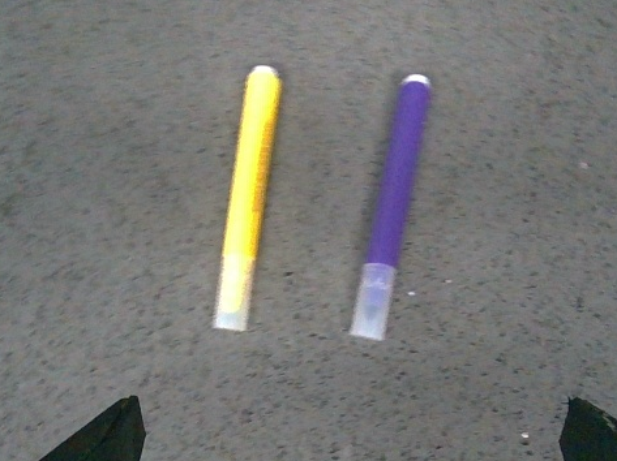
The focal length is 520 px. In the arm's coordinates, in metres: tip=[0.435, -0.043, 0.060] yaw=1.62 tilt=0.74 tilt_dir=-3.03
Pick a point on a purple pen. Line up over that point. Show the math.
Purple pen: at (412, 99)
Where the gripper would land: (328, 422)
Offset right in the image ≈ 0.038 m
Offset up in the image ≈ 0.151 m
Image right, in the arm's axes = (cos(yaw), sin(yaw)) = (cos(1.62), sin(1.62)) = (-0.049, 0.999)
Image up, in the arm's axes = (-sin(yaw), cos(yaw)) = (-0.999, -0.049)
Move = offset right × image right + offset up × image up = 0.038 × (-0.049, 0.999) + 0.151 × (-0.999, -0.049) = (-0.153, 0.031) m
Goal = tip + move = (0.435, -0.043) + (-0.153, 0.031) = (0.282, -0.012) m
Length of the move = √((-0.153)² + 0.031²) = 0.156 m
Lined up before moving (within 0.02 m)? 0.156 ≥ 0.02, so no
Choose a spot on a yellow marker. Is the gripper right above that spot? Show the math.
Yellow marker: at (260, 113)
Where the gripper would land: (328, 422)
Offset right in the image ≈ -0.034 m
Offset up in the image ≈ 0.145 m
Image right, in the arm's axes = (cos(yaw), sin(yaw)) = (cos(1.62), sin(1.62)) = (-0.049, 0.999)
Image up, in the arm's axes = (-sin(yaw), cos(yaw)) = (-0.999, -0.049)
Move = offset right × image right + offset up × image up = -0.034 × (-0.049, 0.999) + 0.145 × (-0.999, -0.049) = (-0.143, -0.041) m
Goal = tip + move = (0.435, -0.043) + (-0.143, -0.041) = (0.292, -0.084) m
Length of the move = √((-0.143)² + (-0.041)²) = 0.149 m
Lined up (within 0.02 m)? 0.149 ≥ 0.02, so no
